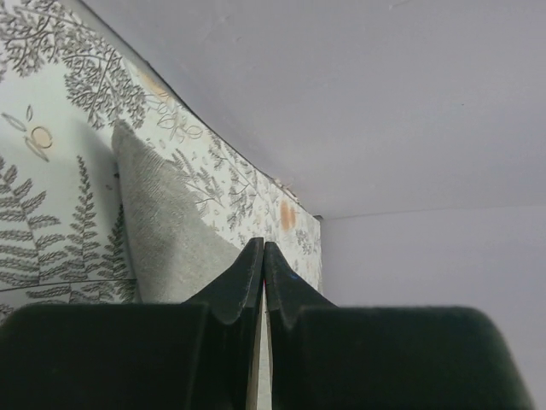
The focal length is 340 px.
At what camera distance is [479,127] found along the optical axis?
29.4cm

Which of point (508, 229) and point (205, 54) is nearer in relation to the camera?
point (205, 54)

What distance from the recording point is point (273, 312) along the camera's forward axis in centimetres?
7.4

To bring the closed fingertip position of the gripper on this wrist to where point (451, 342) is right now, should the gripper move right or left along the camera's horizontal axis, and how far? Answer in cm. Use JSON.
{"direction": "right", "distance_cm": 1.9}

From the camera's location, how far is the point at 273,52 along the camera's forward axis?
7.68 inches

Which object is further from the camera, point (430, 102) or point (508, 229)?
point (508, 229)

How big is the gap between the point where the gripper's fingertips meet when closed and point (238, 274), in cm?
4.9

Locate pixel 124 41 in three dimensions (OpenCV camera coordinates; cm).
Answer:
(-7.3, -8.6, 17.0)

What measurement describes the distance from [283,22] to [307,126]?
122 millimetres

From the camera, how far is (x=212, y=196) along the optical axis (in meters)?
0.234

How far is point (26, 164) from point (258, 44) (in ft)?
0.438

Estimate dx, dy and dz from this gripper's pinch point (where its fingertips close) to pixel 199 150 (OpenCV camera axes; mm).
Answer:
(-43, -56, 73)

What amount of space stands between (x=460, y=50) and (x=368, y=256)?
0.513 m

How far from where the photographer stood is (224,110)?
0.254 meters

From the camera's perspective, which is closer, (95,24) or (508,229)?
(95,24)

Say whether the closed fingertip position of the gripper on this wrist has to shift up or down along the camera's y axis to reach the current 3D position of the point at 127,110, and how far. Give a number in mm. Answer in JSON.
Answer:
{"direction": "up", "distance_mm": 64}

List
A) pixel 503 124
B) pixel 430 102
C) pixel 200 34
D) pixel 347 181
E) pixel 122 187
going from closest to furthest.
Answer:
pixel 122 187
pixel 200 34
pixel 430 102
pixel 503 124
pixel 347 181

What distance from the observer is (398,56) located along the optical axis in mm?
201

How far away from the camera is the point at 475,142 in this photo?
1.073ft

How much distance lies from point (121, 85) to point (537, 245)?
2.293 feet

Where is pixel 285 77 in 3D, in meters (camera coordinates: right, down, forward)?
(0.012, -0.086, 0.219)

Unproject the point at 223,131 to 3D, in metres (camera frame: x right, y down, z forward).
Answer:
(-0.037, -0.064, 0.283)

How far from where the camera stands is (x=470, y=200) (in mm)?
567

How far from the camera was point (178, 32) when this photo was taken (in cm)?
17.8

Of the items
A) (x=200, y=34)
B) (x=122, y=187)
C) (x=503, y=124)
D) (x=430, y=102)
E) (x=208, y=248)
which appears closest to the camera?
(x=122, y=187)

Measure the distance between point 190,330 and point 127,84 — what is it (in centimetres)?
15.8
